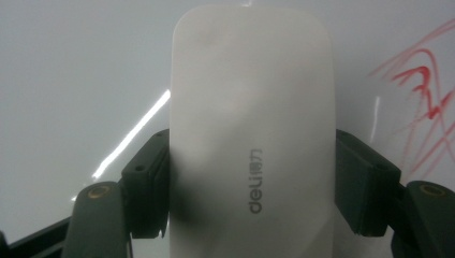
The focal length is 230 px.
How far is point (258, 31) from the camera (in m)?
0.09
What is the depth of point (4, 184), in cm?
16.4
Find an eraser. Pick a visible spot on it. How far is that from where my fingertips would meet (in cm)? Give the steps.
Where the fingertips would meet: pixel (247, 144), depth ≈ 11.4 cm
Eraser: pixel (252, 140), depth ≈ 8.3 cm
Ahead = object depth - fingertip depth = 8.3 - 11.4 = -3.1 cm
Right of the fingertips ≈ -0.1 cm
Down from the fingertips ≈ -0.4 cm
Straight-line distance = √(ahead² + right² + down²) = √((-3.1)² + (-0.1)² + (-0.4)²) = 3.1 cm
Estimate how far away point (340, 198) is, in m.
0.08
